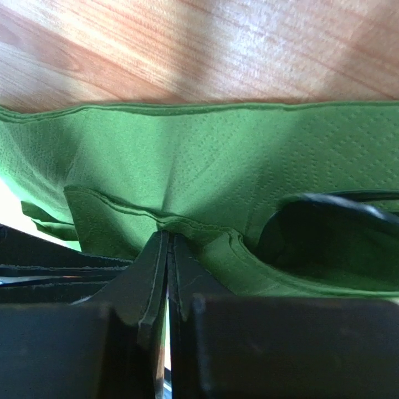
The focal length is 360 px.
Is 42 mm more than the distance from the fingertips to the black fork at [385, 196]? Yes or no? Answer: No.
